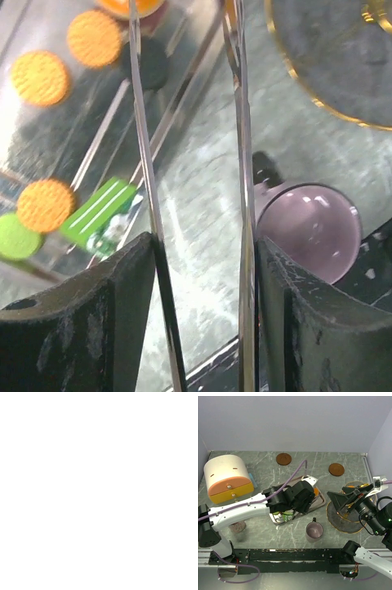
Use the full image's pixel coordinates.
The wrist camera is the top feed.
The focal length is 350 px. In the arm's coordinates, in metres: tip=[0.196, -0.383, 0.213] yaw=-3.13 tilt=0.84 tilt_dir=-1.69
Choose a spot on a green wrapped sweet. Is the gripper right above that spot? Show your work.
Green wrapped sweet: pixel (102, 214)
Spot straight below the gripper: (186, 203)
Gap right in the picture: about -0.074 m
Gap up in the picture: about -0.007 m
Picture right, in the arm's axes = (cos(yaw), sin(yaw)) = (cos(-3.13), sin(-3.13)) = (-1.000, -0.012)
Picture up, in the arm's axes = (-sin(yaw), cos(yaw)) = (0.012, -1.000)
Move = gap right * picture right + gap up * picture up = -0.074 * (-1.000, -0.012) + (-0.007) * (0.012, -1.000) = (0.074, 0.008) m
New position = tip + move = (0.196, -0.383) + (0.074, 0.008) = (0.270, -0.375) m
Distance to move = sqrt(0.074^2 + 0.008^2) = 0.074 m
Lined up (within 0.02 m)? 0.074 >= 0.02, so no
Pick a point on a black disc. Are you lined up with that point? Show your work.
Black disc: pixel (152, 68)
Spot straight below the gripper: (186, 203)
Gap right in the picture: about -0.032 m
Gap up in the picture: about 0.125 m
Picture right, in the arm's axes = (cos(yaw), sin(yaw)) = (cos(-3.13), sin(-3.13)) = (-1.000, -0.012)
Picture up, in the arm's axes = (-sin(yaw), cos(yaw)) = (0.012, -1.000)
Move = gap right * picture right + gap up * picture up = -0.032 * (-1.000, -0.012) + 0.125 * (0.012, -1.000) = (0.034, -0.125) m
New position = tip + move = (0.196, -0.383) + (0.034, -0.125) = (0.230, -0.508) m
Distance to move = sqrt(0.034^2 + (-0.125)^2) = 0.130 m
Lined up (within 0.02 m)? 0.130 >= 0.02, so no
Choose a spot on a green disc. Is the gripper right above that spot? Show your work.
Green disc: pixel (14, 237)
Spot straight below the gripper: (186, 203)
Gap right in the picture: about -0.159 m
Gap up in the picture: about -0.030 m
Picture right, in the arm's axes = (cos(yaw), sin(yaw)) = (cos(-3.13), sin(-3.13)) = (-1.000, -0.012)
Picture up, in the arm's axes = (-sin(yaw), cos(yaw)) = (0.012, -1.000)
Move = gap right * picture right + gap up * picture up = -0.159 * (-1.000, -0.012) + (-0.030) * (0.012, -1.000) = (0.159, 0.032) m
New position = tip + move = (0.196, -0.383) + (0.159, 0.032) = (0.355, -0.351) m
Distance to move = sqrt(0.159^2 + 0.032^2) = 0.162 m
Lined up (within 0.02 m)? 0.162 >= 0.02, so no
